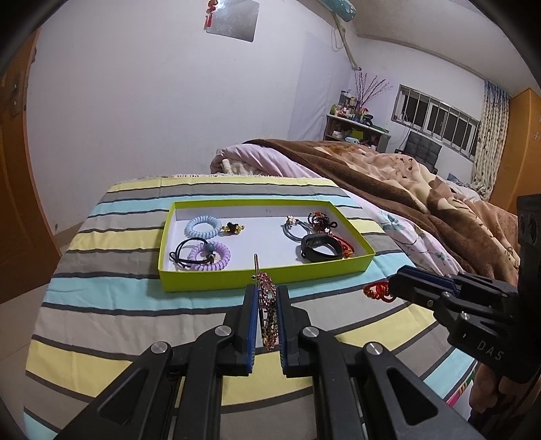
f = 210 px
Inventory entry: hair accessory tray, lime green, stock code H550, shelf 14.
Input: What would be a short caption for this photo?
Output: Robot gripper sorting hair ties on a bed
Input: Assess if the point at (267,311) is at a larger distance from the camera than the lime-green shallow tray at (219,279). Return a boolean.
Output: false
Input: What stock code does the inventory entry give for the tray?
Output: The stock code given is H550.
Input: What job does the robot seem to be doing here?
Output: It seems to be gathering hair ties and small accessories into a tray on the bed.
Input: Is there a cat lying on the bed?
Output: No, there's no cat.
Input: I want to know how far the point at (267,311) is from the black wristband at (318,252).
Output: 0.176 m
